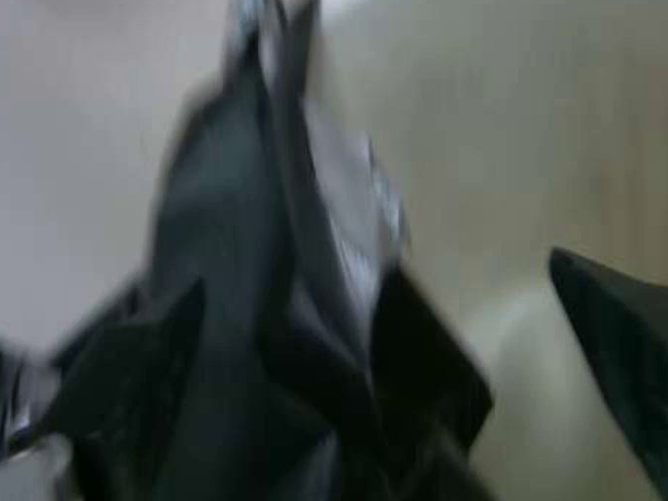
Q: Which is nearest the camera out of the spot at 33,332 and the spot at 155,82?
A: the spot at 155,82
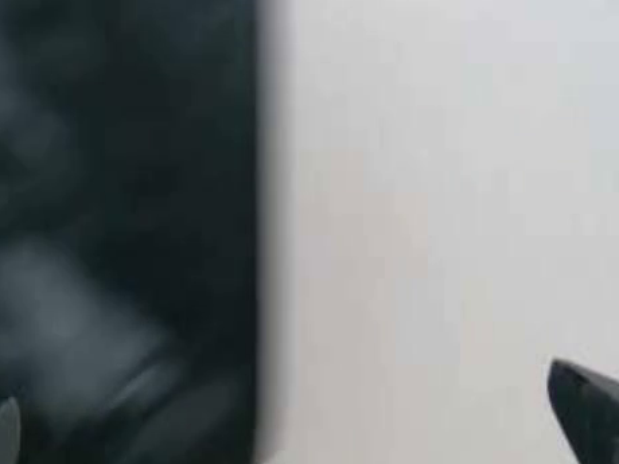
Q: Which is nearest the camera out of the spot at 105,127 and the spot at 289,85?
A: the spot at 105,127
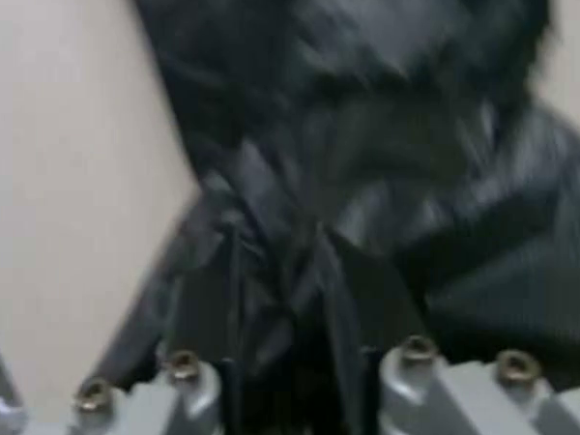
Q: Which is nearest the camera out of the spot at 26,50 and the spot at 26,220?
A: the spot at 26,50
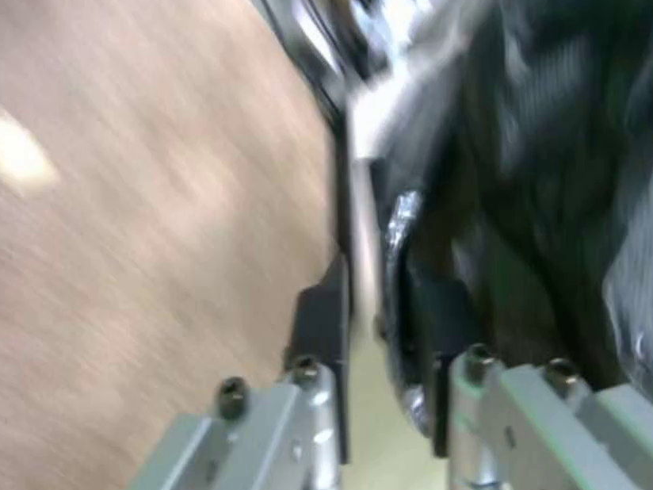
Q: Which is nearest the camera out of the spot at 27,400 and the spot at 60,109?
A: the spot at 27,400
